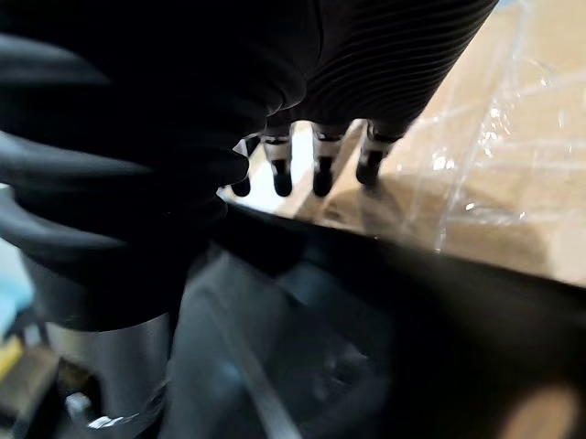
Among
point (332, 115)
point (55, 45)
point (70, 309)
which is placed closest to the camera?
point (55, 45)

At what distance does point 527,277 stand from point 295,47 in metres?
0.091

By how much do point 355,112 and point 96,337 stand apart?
94mm

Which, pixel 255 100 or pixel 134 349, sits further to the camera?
pixel 134 349

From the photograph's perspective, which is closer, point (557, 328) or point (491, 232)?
point (557, 328)

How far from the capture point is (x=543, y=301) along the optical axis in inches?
2.96

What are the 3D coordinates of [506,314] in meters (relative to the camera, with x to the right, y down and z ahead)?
(0.065, 0.025, 0.081)

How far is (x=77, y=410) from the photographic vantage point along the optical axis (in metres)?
0.080

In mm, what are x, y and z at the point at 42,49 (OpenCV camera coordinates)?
(-32, -24, 35)

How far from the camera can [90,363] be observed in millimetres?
74

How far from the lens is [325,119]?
0.089 meters

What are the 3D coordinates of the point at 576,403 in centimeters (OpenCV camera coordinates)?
(6.8, 4.0, 6.2)

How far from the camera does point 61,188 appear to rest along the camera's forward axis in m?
0.043

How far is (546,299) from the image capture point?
2.95 inches

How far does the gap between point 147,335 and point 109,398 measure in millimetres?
26

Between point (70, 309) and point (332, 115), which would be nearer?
point (70, 309)

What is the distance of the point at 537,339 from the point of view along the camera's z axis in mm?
73

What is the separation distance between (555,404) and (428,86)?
86mm

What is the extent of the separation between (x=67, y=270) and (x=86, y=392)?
48mm

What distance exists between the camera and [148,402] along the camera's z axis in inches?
3.40

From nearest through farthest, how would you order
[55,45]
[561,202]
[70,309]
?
[55,45] → [70,309] → [561,202]

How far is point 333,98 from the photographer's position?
7.7cm

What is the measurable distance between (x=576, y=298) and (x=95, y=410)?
137 mm
